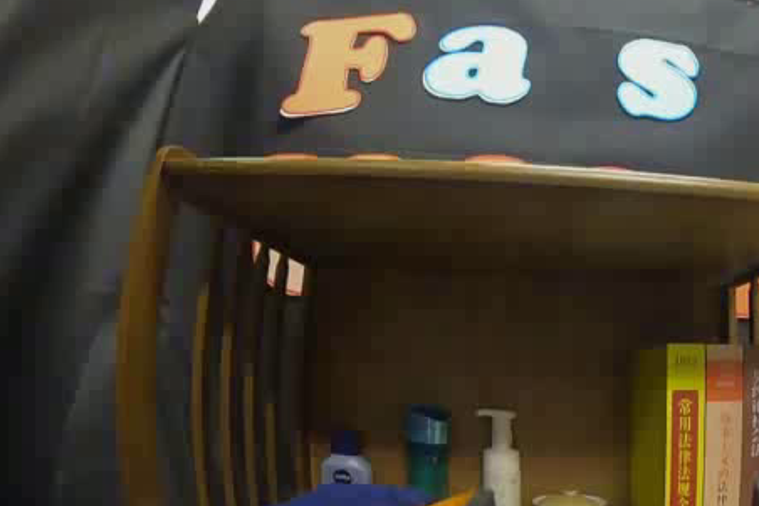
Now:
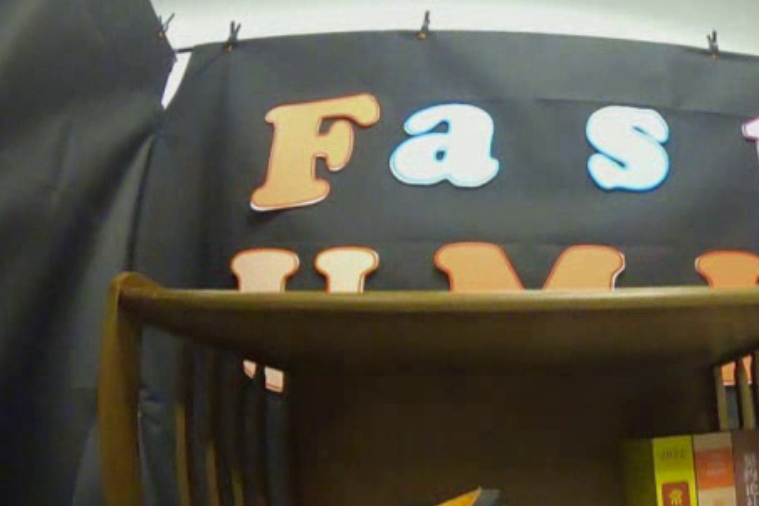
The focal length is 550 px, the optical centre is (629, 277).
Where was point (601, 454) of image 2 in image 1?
[612, 365]
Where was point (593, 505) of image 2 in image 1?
[598, 419]
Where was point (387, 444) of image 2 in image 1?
[400, 348]
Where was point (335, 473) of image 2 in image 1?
[345, 376]
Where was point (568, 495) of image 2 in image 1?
[573, 408]
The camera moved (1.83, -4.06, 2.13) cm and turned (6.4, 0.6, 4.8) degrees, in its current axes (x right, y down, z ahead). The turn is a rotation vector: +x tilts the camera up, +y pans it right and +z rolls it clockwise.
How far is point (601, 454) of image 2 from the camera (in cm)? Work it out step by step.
Match in image 1: (612, 365)
Lens distortion: too large to triangulate
Estimated depth ≈ 70.0 cm
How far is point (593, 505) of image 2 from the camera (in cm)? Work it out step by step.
Match in image 1: (598, 419)
Lens distortion: too large to triangulate
Estimated depth ≈ 67.2 cm
